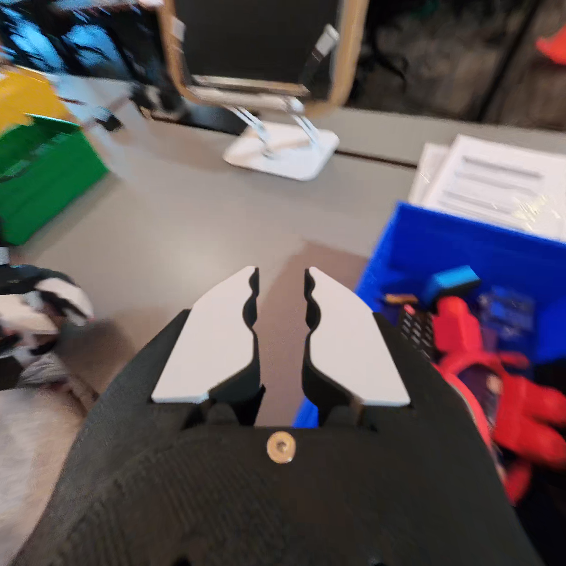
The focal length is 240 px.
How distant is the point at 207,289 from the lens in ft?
1.243

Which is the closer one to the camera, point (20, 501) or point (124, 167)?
point (20, 501)

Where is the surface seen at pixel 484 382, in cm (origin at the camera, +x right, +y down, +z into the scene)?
(20.7, 10.2, 24.4)

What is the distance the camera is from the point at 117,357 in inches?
13.45

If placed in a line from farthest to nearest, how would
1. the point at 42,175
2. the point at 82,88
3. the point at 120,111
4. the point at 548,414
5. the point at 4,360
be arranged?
the point at 82,88, the point at 120,111, the point at 42,175, the point at 4,360, the point at 548,414

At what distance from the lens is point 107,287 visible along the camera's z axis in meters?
0.410

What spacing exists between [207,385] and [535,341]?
1.239 ft

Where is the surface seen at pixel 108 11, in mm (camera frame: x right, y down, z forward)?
(-1438, -2231, 1952)

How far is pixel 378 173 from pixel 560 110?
217.7 cm

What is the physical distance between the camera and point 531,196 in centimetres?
37.9

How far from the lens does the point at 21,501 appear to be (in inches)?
10.21

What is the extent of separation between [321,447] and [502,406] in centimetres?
28.1

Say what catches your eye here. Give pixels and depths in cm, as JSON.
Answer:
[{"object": "small blue block", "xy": [453, 280], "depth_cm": 27.3}, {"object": "white stand", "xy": [284, 150], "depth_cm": 51.8}, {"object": "yellow bin", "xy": [27, 98], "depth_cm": 71.1}, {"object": "green bin", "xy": [46, 184], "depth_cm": 49.8}, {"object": "blue bin", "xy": [459, 245], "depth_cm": 27.5}]

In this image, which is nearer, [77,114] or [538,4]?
[77,114]

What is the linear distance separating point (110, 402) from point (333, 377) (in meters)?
0.060

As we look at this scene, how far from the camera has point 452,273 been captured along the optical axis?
27.9 cm

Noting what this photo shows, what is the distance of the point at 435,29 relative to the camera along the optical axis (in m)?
2.413

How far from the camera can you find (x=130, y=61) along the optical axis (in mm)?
2609
